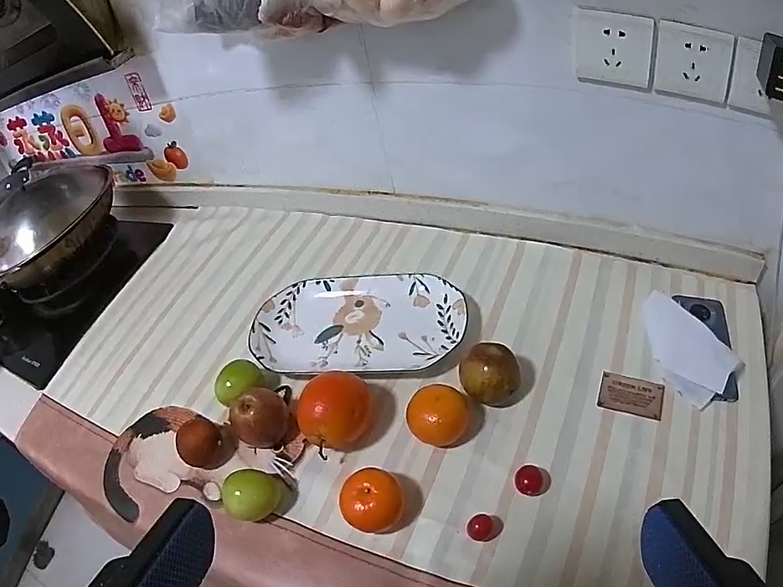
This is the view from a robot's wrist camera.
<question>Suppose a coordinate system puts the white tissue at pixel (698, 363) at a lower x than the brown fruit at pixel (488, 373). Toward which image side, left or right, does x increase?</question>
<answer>Left.</answer>
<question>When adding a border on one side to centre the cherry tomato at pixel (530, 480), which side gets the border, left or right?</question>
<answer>Right.</answer>
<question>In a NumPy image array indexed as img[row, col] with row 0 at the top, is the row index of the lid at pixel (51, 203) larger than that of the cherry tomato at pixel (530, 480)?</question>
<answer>No.</answer>
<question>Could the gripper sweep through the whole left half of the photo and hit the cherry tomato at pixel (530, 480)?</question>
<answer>No.</answer>
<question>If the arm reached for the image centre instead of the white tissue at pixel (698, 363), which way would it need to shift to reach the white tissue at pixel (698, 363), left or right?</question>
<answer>Right.</answer>
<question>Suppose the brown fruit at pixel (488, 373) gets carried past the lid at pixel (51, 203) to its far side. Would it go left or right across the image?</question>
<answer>Left.</answer>
